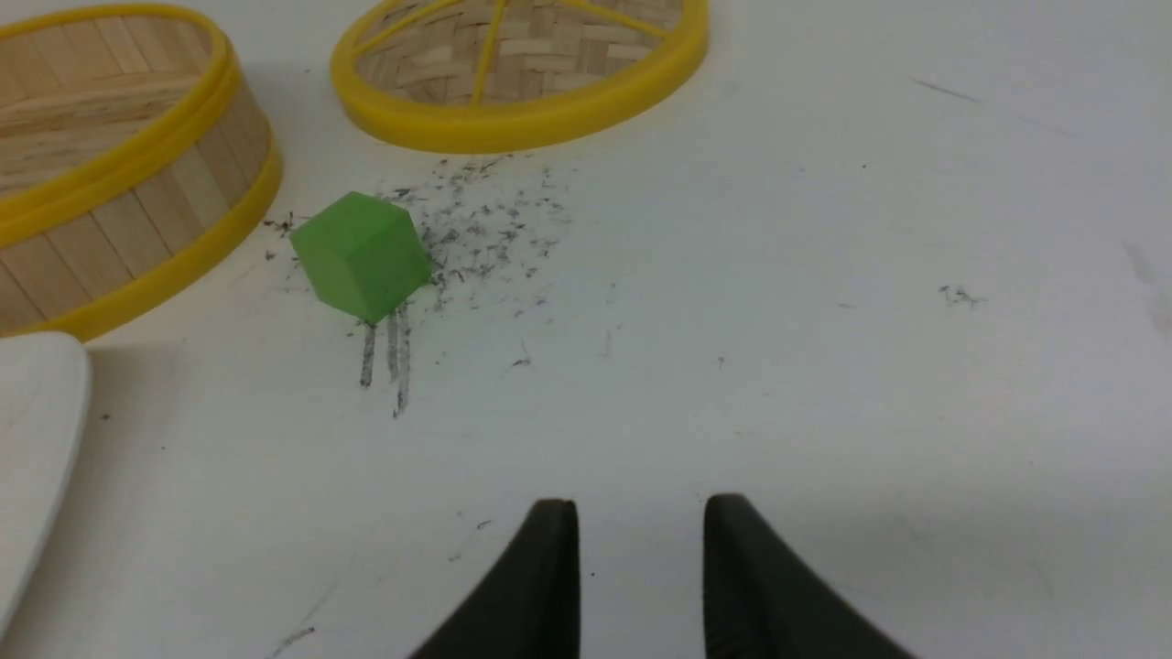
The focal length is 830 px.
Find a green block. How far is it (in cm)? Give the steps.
Location: (362, 254)
Edge pixels: (331, 205), (397, 308)
Apparent size = √((397 - 331)² + (308 - 205)²) = 122 px
Actual size ≈ 4.8 cm
Depth = focal length · actual size / apparent size = 830 · 4.8 / 122 = 32.7 cm
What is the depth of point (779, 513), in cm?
24.8
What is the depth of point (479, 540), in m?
0.254
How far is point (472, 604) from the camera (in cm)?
8.7
